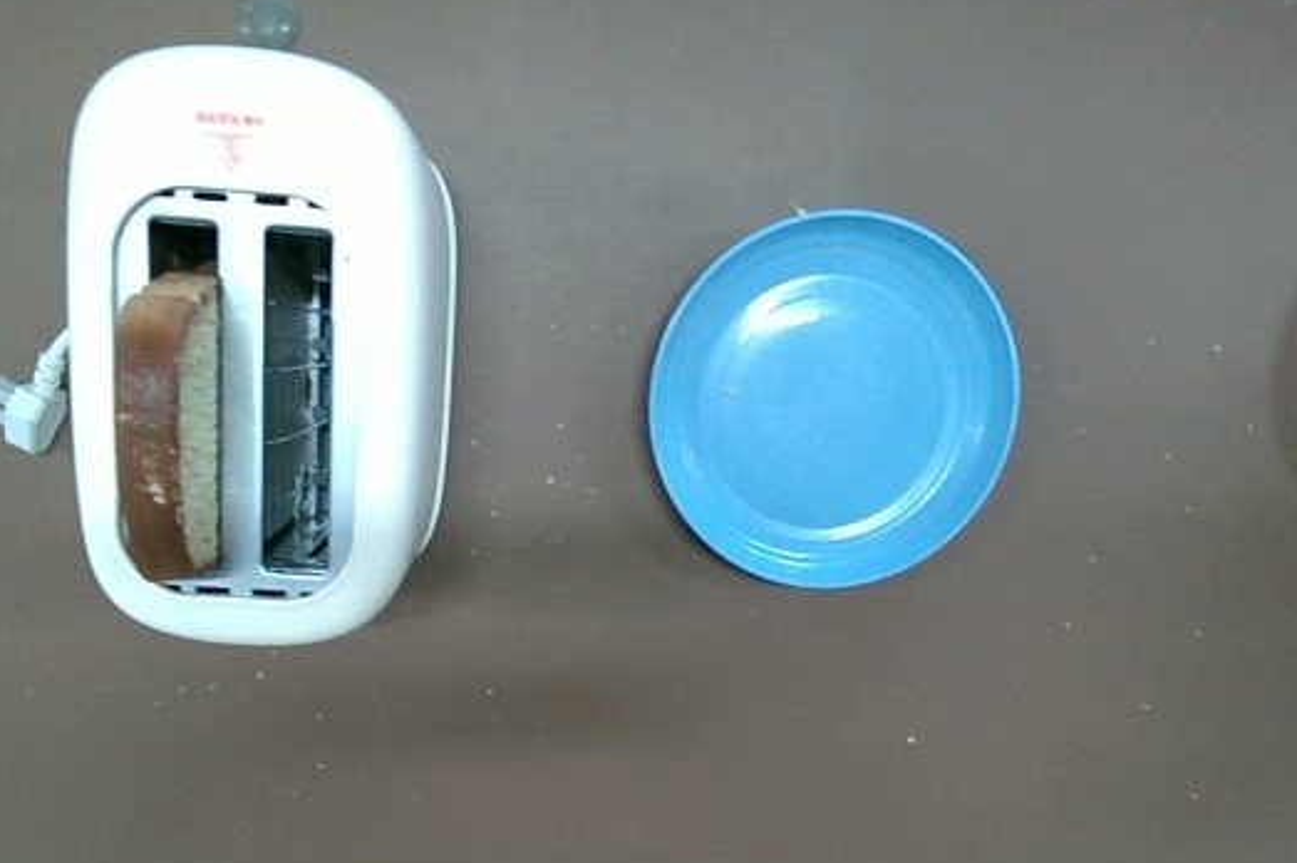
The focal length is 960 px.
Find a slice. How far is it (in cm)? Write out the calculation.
Location: (167, 333)
Edges: (168, 274), (168, 579)
Size in pixels = 579 − 274 = 305 px
Physical size ≈ 10.4 cm
Depth = focal length × physical size ÷ size in pixels = 960 × 10.4 ÷ 305 = 32.7 cm
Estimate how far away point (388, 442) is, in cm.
36.8
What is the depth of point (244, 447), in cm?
36.7
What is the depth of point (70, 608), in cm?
53.5
